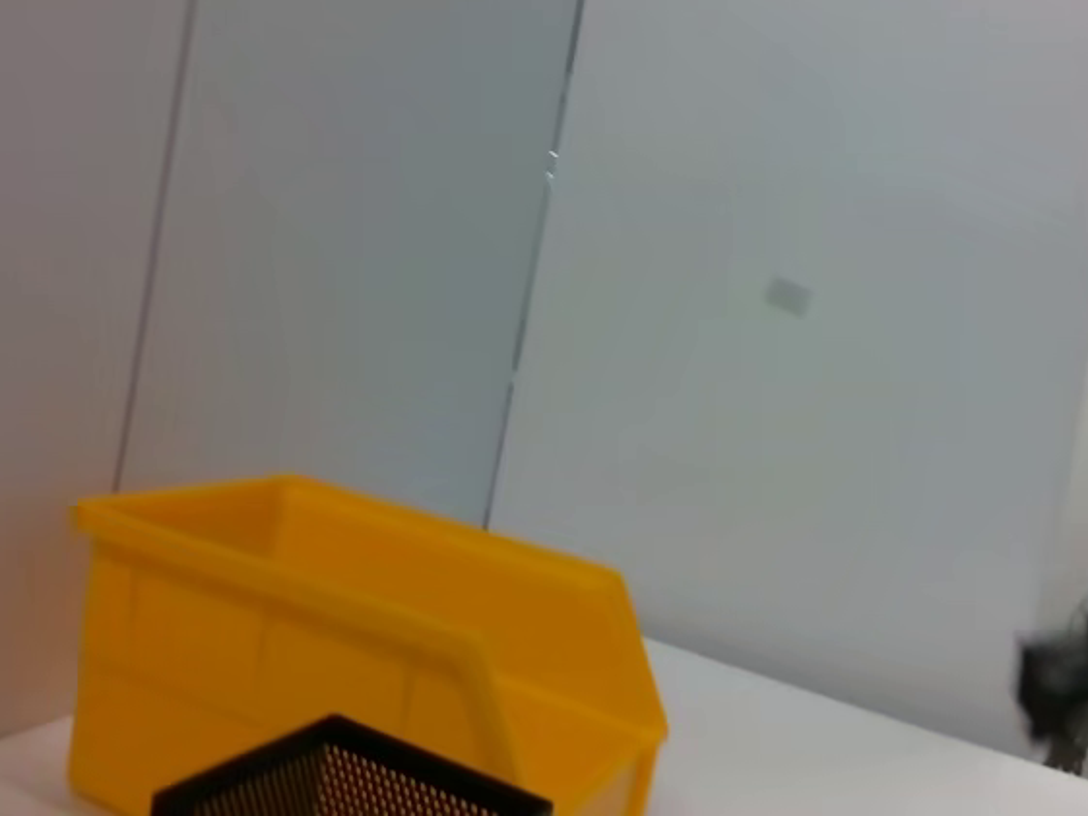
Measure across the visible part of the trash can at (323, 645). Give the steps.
True size ≈ 22.9 cm
Edges: (80, 645), (642, 645)
Size in the image = 642 - 80 = 562 px
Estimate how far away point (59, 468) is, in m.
0.52
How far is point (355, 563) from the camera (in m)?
0.56
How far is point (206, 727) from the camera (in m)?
0.45
